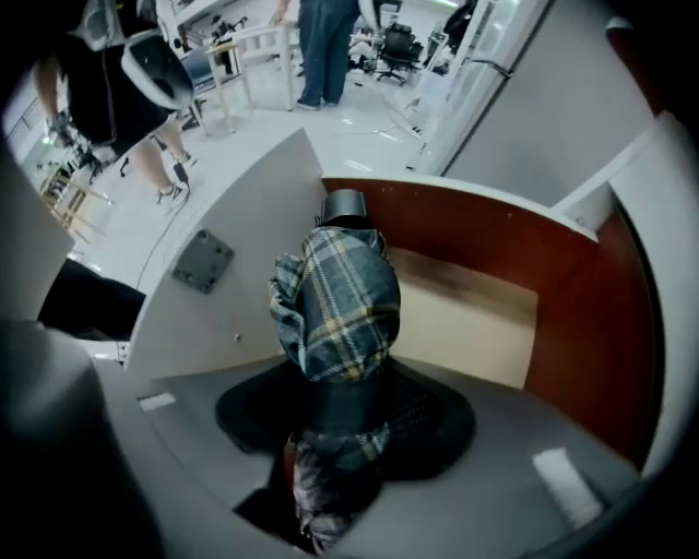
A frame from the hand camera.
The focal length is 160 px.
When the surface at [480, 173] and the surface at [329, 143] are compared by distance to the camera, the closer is the surface at [480, 173].
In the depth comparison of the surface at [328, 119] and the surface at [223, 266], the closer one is the surface at [223, 266].
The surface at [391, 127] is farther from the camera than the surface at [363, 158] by 15.1 centimetres.
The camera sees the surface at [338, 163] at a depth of 89.7 centimetres.
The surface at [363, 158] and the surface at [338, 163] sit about 16.7 centimetres from each other.
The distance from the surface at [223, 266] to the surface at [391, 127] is 160.0 centimetres.
